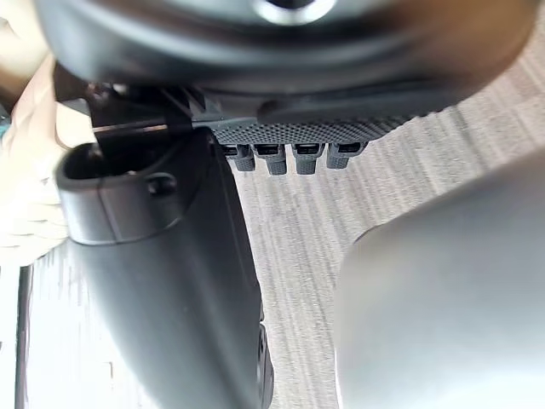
### How far is the point at <314, 250> from where the picture was taken?
67.5 centimetres

### Can you tell how far the point at <441, 54> is from the camera?
4.5 centimetres

### If I'm looking through this camera, how far away is the point at <259, 348>?
7.8 centimetres

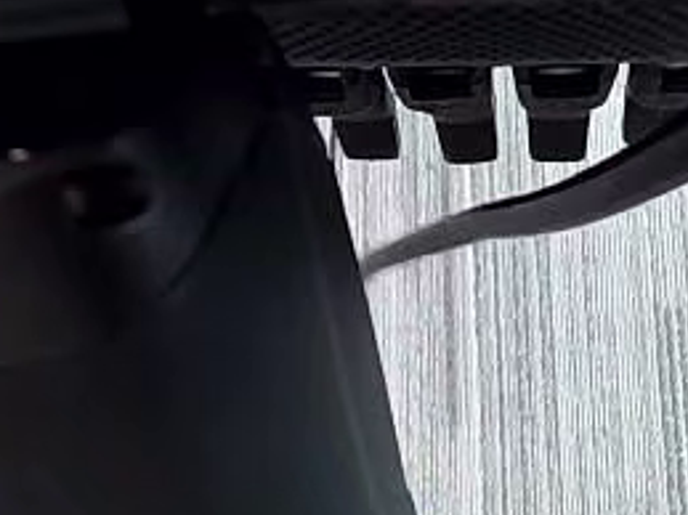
### How far is the point at <41, 444> from where the picture was taken?
5.3 centimetres

### Can you tell how far the point at <354, 49> is from the camera?
7.2 centimetres

### If I'm looking through this camera, how far away is the point at <354, 6>?
6.6 centimetres

